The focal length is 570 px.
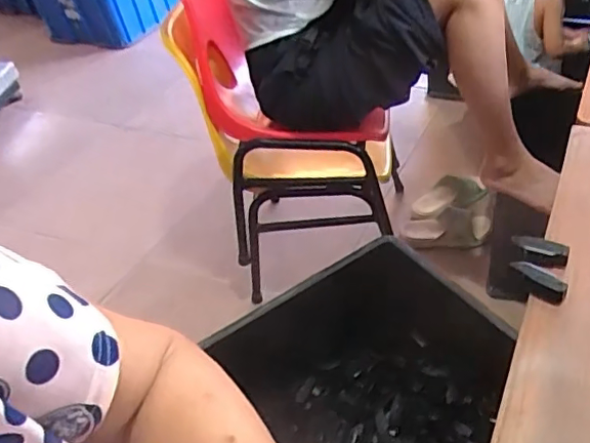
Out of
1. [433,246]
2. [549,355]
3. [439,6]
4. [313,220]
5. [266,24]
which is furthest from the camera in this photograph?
[433,246]

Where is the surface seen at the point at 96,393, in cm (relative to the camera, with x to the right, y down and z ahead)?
(-9.2, 8.4, 30.8)

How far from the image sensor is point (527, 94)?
1.320 metres

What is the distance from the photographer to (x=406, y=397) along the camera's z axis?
36.19 inches

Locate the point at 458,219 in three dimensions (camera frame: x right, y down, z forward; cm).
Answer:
(43.6, -0.5, 146.5)

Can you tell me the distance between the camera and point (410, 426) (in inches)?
34.46

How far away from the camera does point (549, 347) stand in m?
0.439

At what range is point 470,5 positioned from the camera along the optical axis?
85.1 centimetres

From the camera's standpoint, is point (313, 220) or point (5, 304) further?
point (313, 220)

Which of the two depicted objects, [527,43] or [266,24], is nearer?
[266,24]

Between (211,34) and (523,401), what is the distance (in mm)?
1099

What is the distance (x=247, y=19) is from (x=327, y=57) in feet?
0.466

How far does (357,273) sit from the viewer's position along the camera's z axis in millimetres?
1076

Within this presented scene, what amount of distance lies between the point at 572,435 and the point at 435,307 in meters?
0.646

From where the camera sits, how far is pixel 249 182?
3.947ft

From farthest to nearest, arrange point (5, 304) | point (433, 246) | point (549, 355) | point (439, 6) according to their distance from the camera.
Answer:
point (433, 246) → point (439, 6) → point (549, 355) → point (5, 304)

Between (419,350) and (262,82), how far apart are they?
57.8 cm

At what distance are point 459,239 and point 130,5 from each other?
5.799 feet

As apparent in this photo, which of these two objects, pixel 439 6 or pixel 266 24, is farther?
pixel 266 24

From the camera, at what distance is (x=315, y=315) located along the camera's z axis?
114.9 centimetres

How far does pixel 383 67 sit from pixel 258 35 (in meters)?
0.218

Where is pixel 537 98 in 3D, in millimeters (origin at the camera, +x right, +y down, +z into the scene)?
(579, -295, 1286)

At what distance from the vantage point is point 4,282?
29.3 cm
